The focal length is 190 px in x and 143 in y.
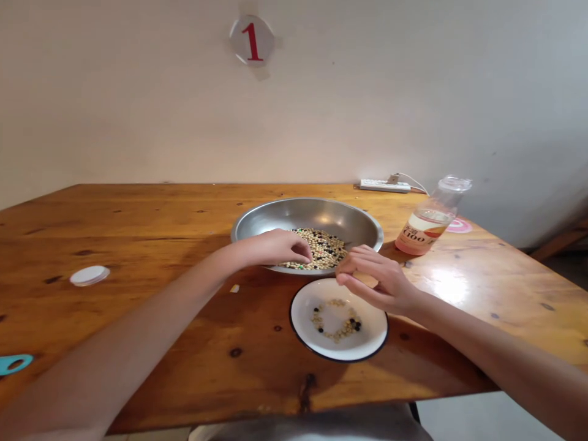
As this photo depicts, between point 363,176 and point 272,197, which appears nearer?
point 272,197

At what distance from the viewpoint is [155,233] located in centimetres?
43.6

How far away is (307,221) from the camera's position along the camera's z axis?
1.275ft

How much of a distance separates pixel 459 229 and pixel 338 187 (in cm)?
39.2

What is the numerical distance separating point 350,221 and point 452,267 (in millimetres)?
218

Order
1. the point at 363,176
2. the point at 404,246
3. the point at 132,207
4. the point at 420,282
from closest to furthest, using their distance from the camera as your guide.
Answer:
the point at 420,282 < the point at 404,246 < the point at 132,207 < the point at 363,176

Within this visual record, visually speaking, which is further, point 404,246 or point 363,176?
point 363,176

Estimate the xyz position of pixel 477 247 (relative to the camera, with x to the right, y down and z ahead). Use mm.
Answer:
(388, 77, 377)

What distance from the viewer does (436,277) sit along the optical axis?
1.019 feet

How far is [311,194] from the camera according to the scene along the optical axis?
0.621 meters

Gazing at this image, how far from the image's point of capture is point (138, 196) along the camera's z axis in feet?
1.984

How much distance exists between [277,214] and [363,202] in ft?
1.025

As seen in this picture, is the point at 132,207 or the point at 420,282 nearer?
the point at 420,282

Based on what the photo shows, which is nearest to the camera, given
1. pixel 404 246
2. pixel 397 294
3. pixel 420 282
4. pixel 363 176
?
pixel 397 294

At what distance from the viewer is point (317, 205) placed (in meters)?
0.373

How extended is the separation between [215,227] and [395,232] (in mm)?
414

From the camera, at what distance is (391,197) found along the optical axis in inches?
24.33

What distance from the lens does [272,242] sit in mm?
245

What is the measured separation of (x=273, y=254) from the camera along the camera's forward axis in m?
0.236

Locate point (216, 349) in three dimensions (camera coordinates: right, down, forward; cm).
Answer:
(-8.8, 19.5, 22.6)

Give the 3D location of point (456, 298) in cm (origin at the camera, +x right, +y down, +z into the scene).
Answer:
(25.0, 15.9, 27.6)

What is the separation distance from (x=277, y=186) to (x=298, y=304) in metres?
0.535

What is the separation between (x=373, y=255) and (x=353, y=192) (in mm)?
469
